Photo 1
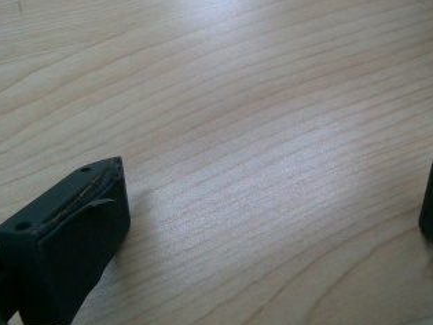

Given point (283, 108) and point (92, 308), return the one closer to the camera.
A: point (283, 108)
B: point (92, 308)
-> B
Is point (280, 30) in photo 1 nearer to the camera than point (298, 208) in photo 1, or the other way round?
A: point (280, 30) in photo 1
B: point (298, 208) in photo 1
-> B
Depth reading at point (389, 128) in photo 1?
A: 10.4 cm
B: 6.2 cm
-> A
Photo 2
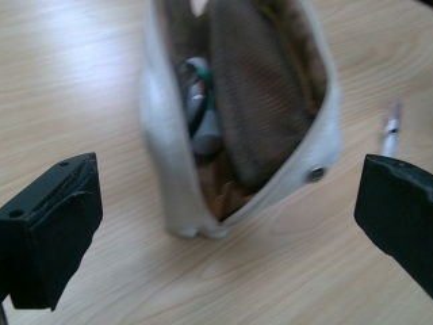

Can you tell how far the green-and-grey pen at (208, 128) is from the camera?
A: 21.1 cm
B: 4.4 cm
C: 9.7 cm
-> A
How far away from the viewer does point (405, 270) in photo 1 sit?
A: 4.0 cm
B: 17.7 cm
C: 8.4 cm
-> C
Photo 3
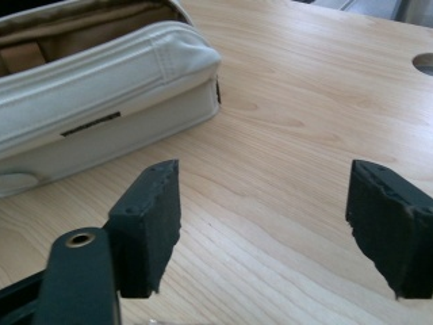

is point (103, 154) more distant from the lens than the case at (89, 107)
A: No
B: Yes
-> B
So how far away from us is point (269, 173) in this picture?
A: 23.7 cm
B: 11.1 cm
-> A
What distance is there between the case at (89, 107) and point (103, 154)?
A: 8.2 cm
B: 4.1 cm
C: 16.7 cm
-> A
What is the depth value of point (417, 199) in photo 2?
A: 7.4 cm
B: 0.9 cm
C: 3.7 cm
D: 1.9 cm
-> A
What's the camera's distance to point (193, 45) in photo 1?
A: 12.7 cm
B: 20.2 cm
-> A
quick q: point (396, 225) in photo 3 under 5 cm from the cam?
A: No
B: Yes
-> A
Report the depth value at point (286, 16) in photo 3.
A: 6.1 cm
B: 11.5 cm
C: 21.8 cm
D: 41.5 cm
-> D
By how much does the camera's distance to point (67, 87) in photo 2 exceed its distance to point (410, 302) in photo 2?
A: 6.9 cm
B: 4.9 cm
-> A
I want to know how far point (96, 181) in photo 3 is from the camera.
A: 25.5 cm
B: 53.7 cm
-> A
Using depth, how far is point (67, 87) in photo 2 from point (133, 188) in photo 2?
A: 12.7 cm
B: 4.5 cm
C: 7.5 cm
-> A
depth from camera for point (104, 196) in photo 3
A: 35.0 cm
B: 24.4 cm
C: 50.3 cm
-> B
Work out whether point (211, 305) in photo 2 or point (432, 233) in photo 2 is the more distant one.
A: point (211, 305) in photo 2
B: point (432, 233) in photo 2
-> A
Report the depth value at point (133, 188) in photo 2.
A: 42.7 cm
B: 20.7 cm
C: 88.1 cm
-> B
